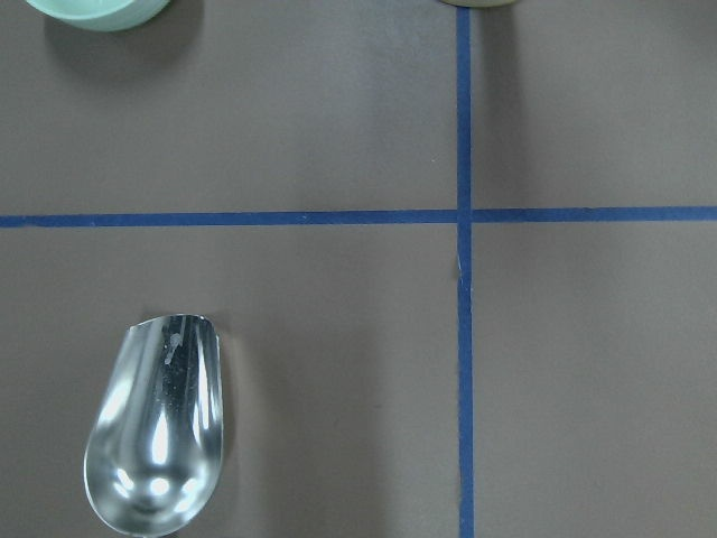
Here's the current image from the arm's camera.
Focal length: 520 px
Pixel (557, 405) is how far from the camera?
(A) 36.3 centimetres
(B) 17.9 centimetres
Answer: A
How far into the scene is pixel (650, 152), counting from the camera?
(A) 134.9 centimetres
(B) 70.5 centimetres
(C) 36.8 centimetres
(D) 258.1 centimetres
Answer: C
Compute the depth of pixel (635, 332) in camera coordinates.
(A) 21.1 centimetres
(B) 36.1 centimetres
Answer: B
